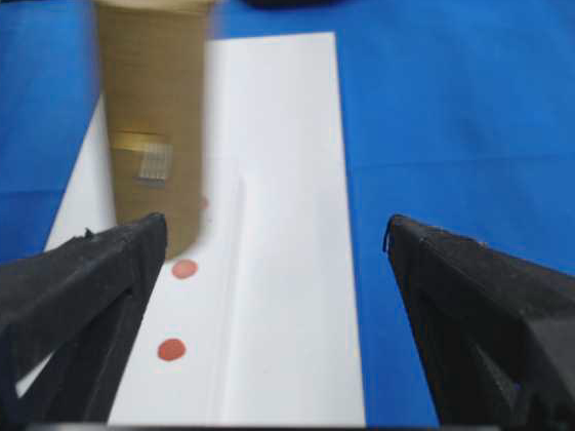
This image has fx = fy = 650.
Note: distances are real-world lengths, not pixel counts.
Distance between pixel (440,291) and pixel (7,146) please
~550 millimeters
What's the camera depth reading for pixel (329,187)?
~509 millimeters
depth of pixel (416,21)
~680 millimeters
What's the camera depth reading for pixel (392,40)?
~659 millimeters
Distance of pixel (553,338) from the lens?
~94 millimeters
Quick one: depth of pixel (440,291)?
~130 millimeters
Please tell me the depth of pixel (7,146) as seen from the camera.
~595 millimeters
